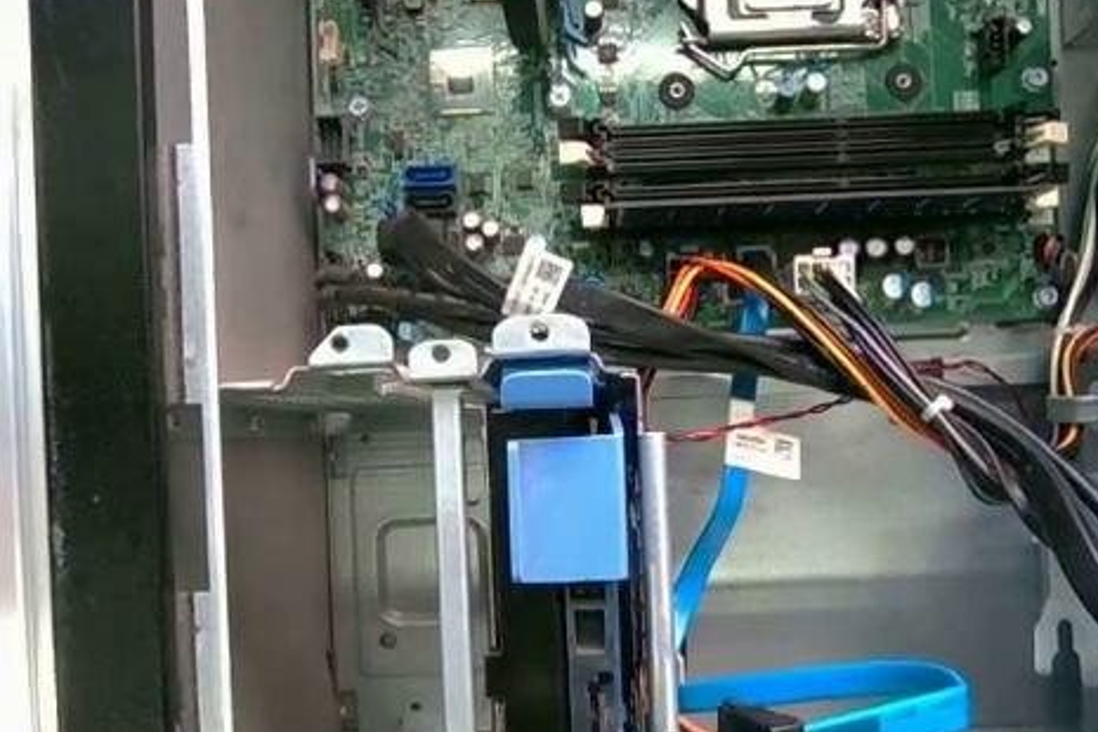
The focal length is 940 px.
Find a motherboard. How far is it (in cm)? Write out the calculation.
Location: (773, 62)
Edge pixels: (317, 93), (1054, 93)
Size in the image = 1054 - 317 = 737 px
Physical size ≈ 24.2 cm
Depth = focal length × physical size / size in the image = 940 × 24.2 / 737 = 30.9 cm
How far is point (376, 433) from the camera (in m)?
0.323
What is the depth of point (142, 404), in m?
0.152
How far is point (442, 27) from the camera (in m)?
0.308
